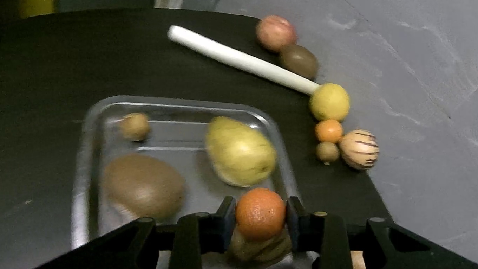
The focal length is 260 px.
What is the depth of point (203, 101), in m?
0.282
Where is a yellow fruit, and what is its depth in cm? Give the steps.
Location: (329, 101)
Edge pixels: (309, 102), (350, 102)
Apparent size = 350 - 309 = 41 px
Real size ≈ 5.6 cm
Depth = focal length * real size / apparent size = 260 * 5.6 / 41 = 35.5 cm
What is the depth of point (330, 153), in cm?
30.8
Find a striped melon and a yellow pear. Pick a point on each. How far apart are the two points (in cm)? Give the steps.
Striped melon: at (359, 148), depth ≈ 31.0 cm
Yellow pear: at (239, 151), depth ≈ 22.0 cm
Difference across the image ≈ 13.9 cm
Depth difference = 31.0 - 22.0 = 9.0 cm
Distance = sqrt(difference across the image^2 + depth difference^2) = sqrt(13.9^2 + 9.0^2) = 16.6 cm
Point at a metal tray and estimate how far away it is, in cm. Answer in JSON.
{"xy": [92, 121], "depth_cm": 21.1}
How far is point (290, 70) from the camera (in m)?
0.378
